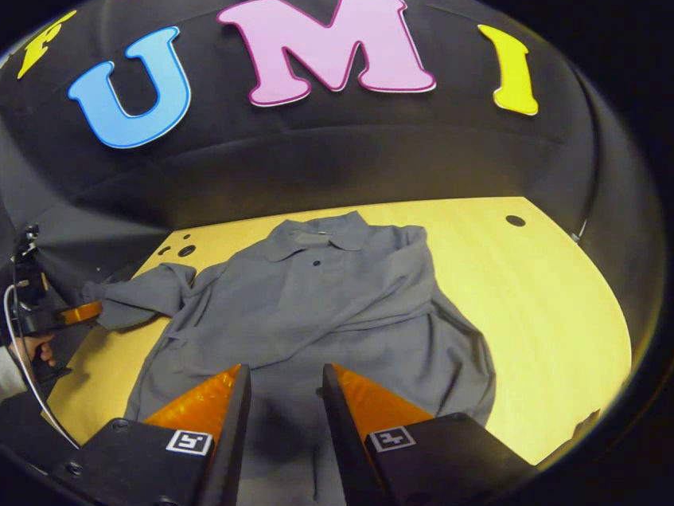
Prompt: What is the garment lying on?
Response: The garment is lying on a light wooden table.

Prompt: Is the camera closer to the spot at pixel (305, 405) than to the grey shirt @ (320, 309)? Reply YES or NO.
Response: YES

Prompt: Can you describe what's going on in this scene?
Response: A grey long-sleeved shirt with a collar is spread out on a light wooden table, with a black backdrop and colourful letters behind it. Gripper jaws with orange parts reach in from the bottom, and another gripper held by a hand is at the sleeve on the left.

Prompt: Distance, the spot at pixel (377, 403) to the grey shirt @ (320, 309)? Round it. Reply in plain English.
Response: They're about 27 centimetres apart.

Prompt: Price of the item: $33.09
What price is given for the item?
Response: $33.09

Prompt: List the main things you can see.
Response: A grey shirt, a wooden table, colourful letters, a black backdrop, two grippers and a hand.

